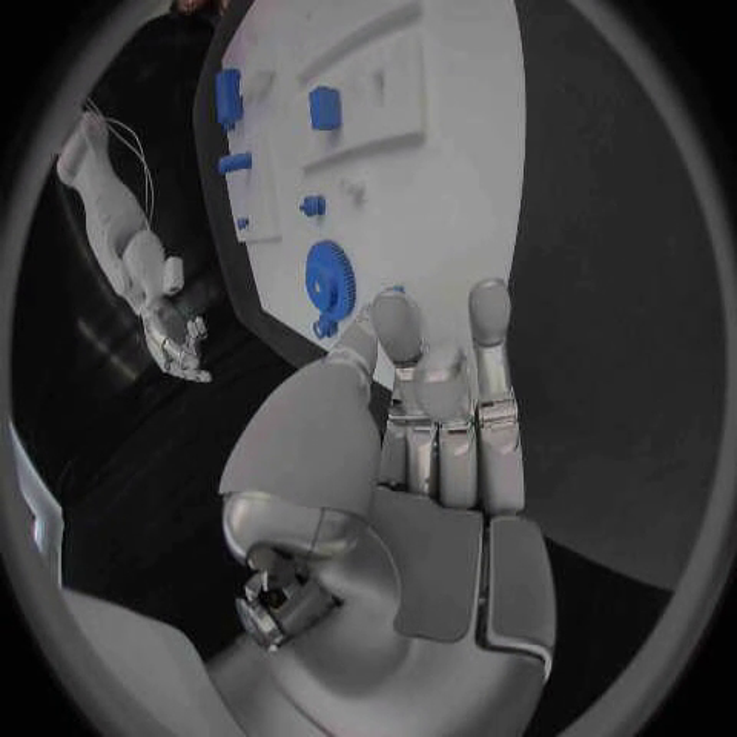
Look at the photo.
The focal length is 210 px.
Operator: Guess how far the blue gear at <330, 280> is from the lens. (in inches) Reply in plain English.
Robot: In this image, the depth of the blue gear at <330, 280> is roughly 6.4 in.
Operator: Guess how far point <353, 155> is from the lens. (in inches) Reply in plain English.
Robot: In this image, the depth of point <353, 155> is roughly 4.4 in.
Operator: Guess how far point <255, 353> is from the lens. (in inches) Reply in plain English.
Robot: In this image, the depth of point <255, 353> is roughly 45.3 in.
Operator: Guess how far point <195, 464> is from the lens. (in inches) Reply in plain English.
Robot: In this image, the depth of point <195, 464> is roughly 24.8 in.
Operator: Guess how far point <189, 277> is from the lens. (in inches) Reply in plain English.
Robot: In this image, the depth of point <189, 277> is roughly 27.9 in.
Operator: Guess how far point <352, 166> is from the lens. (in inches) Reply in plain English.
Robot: In this image, the depth of point <352, 166> is roughly 4.6 in.
